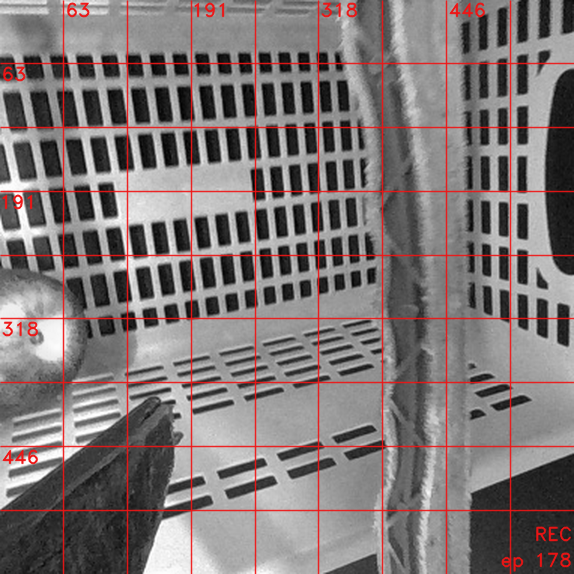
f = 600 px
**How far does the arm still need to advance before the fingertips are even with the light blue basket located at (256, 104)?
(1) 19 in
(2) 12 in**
(2)

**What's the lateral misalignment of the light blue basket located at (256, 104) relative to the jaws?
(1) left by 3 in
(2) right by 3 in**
(1)

